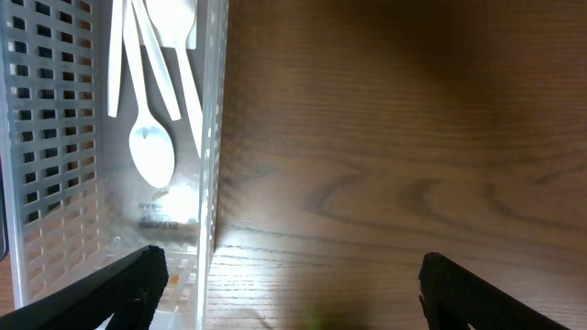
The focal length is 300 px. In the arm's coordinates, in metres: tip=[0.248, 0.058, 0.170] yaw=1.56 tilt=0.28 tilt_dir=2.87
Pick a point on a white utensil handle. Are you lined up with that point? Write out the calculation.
White utensil handle: pixel (153, 50)
Going straight down, the gripper lands at: (276, 169)
Offset right in the picture ~ -0.102 m
Offset up in the picture ~ 0.102 m
Picture right, in the arm's axes = (cos(yaw), sin(yaw)) = (cos(1.56), sin(1.56)) = (0.011, 1.000)
Picture up, in the arm's axes = (-sin(yaw), cos(yaw)) = (-1.000, 0.011)
Move = offset right * picture right + offset up * picture up = -0.102 * (0.011, 1.000) + 0.102 * (-1.000, 0.011) = (-0.103, -0.101) m
New position = tip + move = (0.248, 0.058) + (-0.103, -0.101) = (0.145, -0.043) m
Distance to move = sqrt((-0.103)**2 + (-0.101)**2) = 0.144 m
Lined up (within 0.02 m)? 0.144 >= 0.02, so no
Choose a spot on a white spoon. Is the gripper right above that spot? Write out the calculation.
White spoon: pixel (149, 140)
Going straight down, the gripper lands at: (276, 169)
Offset right in the picture ~ -0.110 m
Offset up in the picture ~ 0.027 m
Picture right, in the arm's axes = (cos(yaw), sin(yaw)) = (cos(1.56), sin(1.56)) = (0.011, 1.000)
Picture up, in the arm's axes = (-sin(yaw), cos(yaw)) = (-1.000, 0.011)
Move = offset right * picture right + offset up * picture up = -0.110 * (0.011, 1.000) + 0.027 * (-1.000, 0.011) = (-0.028, -0.110) m
New position = tip + move = (0.248, 0.058) + (-0.028, -0.110) = (0.220, -0.052) m
Distance to move = sqrt((-0.028)**2 + (-0.110)**2) = 0.114 m
Lined up (within 0.02 m)? 0.114 >= 0.02, so no
